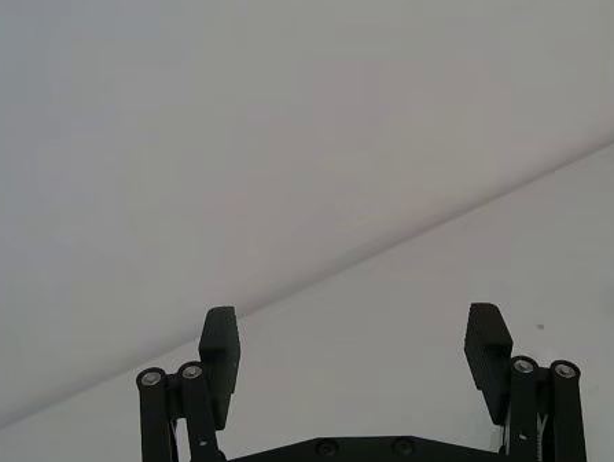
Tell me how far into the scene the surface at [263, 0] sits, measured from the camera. 343 millimetres
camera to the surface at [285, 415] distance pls 293 millimetres
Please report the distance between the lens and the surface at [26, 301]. 351 millimetres
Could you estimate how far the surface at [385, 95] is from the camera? 401 millimetres
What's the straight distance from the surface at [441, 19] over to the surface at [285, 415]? 299 millimetres
